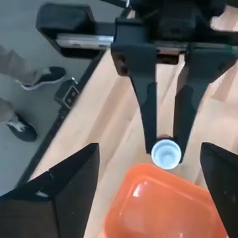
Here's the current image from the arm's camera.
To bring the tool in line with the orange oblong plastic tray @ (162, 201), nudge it right.
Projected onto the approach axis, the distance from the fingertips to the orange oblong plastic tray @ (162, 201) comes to 9.8 in.
